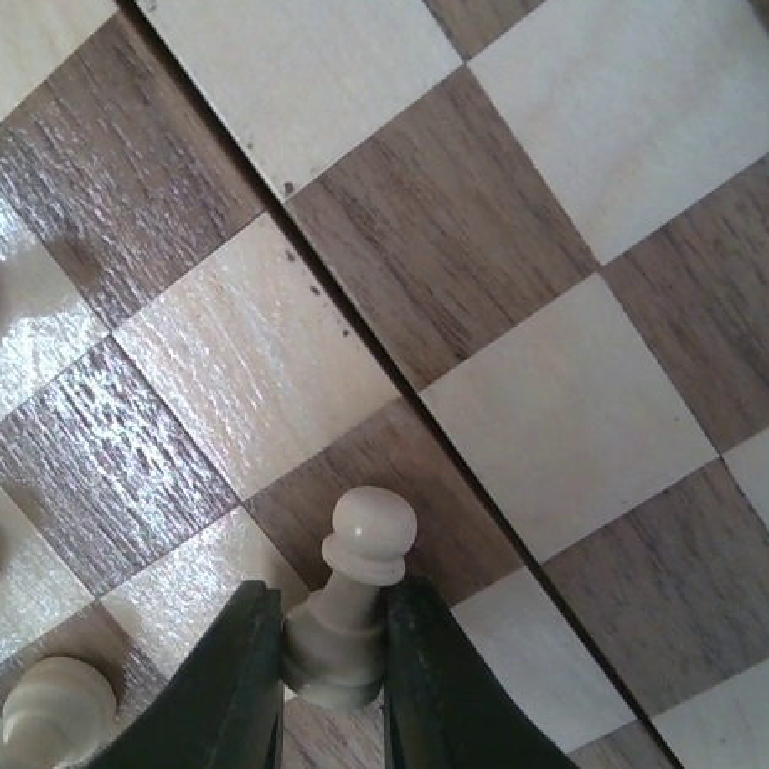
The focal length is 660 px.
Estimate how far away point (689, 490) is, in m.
0.089
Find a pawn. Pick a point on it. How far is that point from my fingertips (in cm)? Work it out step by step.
Where the fingertips would meet: pixel (331, 611), depth ≈ 9.5 cm
Pawn: pixel (332, 635), depth ≈ 8.7 cm
Forward = object depth - fingertip depth = 8.7 - 9.5 = -0.8 cm
Right of the fingertips ≈ 0.0 cm
Down from the fingertips ≈ 0.0 cm
Total distance = √(forward² + right² + down²) = √((-0.8)² + 0.0² + 0.0²) = 0.8 cm
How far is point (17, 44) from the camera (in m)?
0.084
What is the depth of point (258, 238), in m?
0.086
